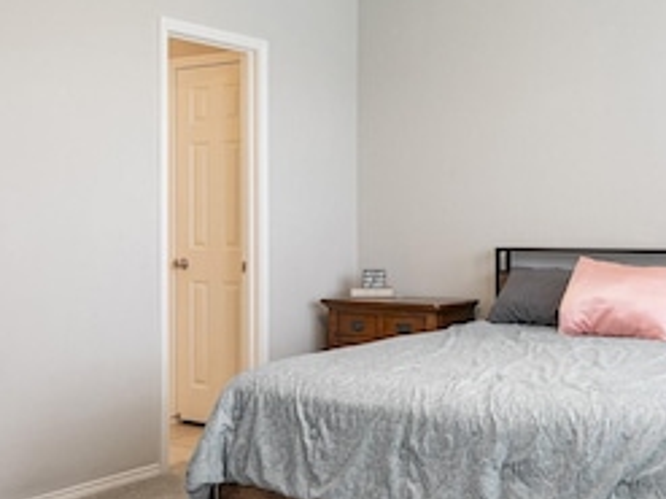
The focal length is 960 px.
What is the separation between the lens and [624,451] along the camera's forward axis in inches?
91.9

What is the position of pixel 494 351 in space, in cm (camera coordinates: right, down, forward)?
(59, 38, 345)

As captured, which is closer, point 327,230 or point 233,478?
point 233,478

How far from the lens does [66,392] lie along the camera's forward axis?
403 cm

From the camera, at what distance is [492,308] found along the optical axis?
4.77m

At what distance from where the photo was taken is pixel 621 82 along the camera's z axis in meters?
4.52

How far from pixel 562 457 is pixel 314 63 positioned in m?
3.25

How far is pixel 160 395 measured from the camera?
174 inches

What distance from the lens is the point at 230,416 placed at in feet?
10.3

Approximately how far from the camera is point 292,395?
9.81 ft

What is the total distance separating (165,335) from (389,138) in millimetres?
1748

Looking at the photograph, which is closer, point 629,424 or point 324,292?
point 629,424

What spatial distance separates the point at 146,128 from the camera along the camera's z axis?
4.31 metres

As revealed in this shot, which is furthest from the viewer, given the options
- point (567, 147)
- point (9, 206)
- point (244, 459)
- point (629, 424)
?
point (567, 147)

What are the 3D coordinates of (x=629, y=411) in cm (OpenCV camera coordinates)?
(77, 42, 239)

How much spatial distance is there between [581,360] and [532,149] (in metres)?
1.89

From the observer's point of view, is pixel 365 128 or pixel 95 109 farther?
pixel 365 128

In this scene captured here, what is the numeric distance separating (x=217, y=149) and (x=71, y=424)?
1757 millimetres

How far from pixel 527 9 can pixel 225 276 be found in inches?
82.9

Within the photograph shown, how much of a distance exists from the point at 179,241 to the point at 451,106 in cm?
168

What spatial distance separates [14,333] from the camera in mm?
3838

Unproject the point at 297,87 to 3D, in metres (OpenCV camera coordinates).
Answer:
(-0.17, -0.85, 5.10)

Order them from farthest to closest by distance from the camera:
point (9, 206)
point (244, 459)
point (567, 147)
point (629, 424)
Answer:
point (567, 147)
point (9, 206)
point (244, 459)
point (629, 424)
